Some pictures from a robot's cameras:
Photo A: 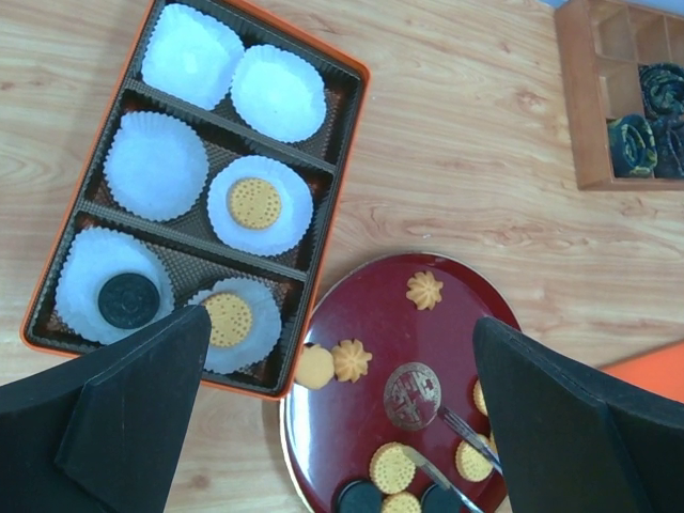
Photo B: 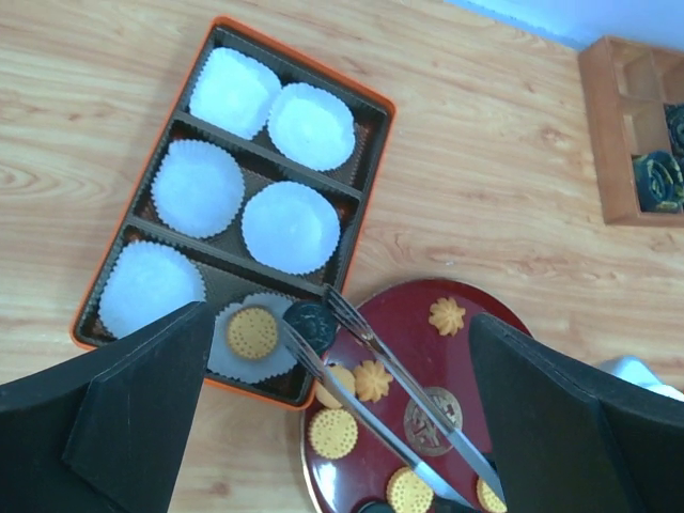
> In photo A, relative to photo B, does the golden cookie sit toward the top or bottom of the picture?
top
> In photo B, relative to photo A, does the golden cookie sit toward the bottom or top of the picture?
bottom
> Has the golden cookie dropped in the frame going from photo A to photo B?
yes
